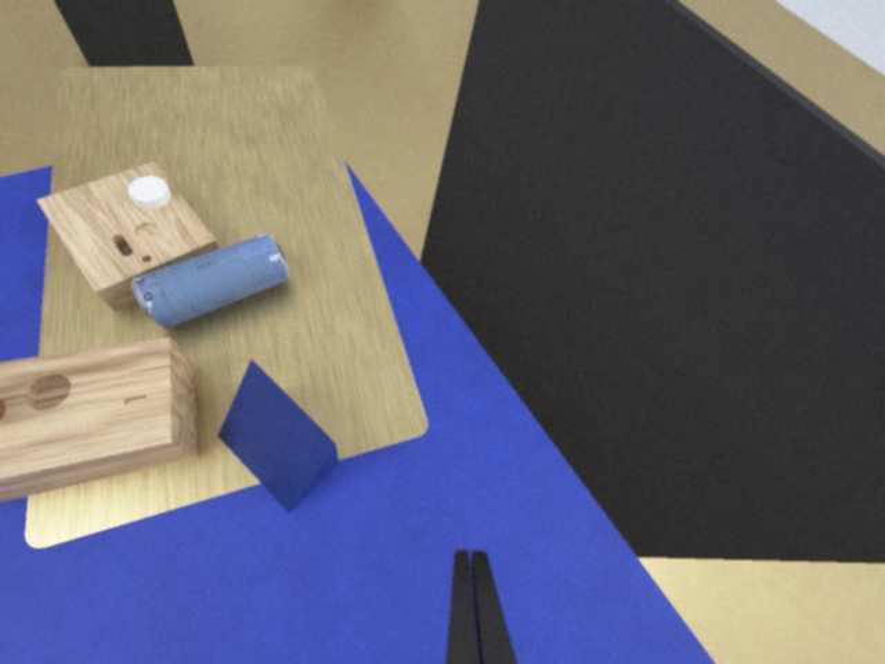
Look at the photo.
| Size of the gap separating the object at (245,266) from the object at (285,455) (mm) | 100 millimetres |
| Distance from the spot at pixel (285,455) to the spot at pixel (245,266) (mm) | 191 millimetres |
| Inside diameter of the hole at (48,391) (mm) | 28 millimetres |
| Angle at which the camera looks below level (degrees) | 60° |
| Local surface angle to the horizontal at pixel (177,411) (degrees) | 90° |
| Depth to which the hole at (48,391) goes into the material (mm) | 9 millimetres |
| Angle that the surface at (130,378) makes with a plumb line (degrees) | 90° |
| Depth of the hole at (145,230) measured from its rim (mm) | 4 millimetres |
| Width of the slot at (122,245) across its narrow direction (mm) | 10 millimetres |
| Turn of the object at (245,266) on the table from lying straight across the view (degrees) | 35° |
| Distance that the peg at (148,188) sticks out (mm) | 11 millimetres |
